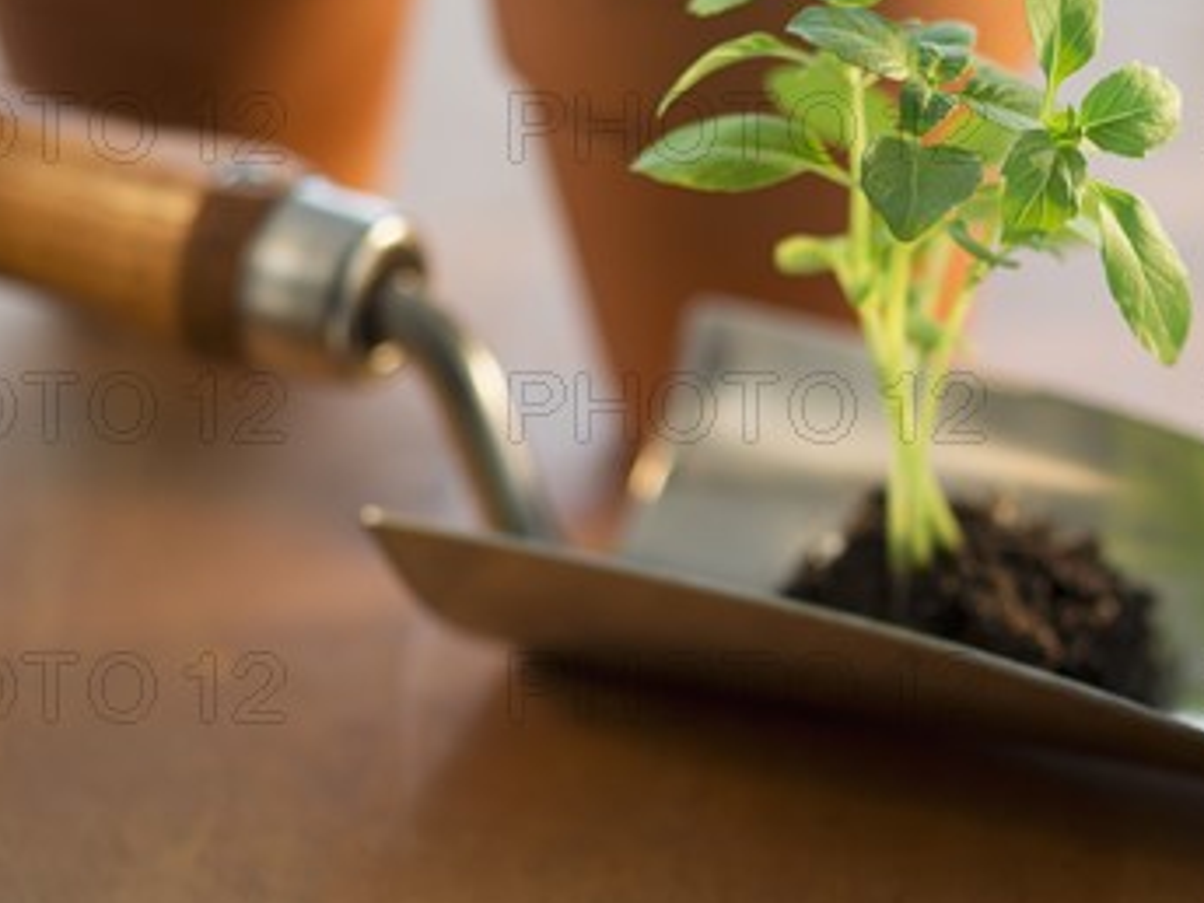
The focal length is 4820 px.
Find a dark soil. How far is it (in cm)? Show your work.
Pixel: (1002, 596)
Endpoints: (813, 558), (1156, 638)
Size in the image = √((1156 − 813)² + (638 − 558)²) = 352 px
Physical size ≈ 3.9 cm
Depth = focal length × physical size ÷ size in the image = 4820 × 3.9 ÷ 352 = 53.4 cm
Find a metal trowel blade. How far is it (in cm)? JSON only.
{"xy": [1163, 505], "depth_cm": 55.2}
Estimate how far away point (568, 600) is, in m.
0.532
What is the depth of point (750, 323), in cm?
58.5
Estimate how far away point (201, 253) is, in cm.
57.7
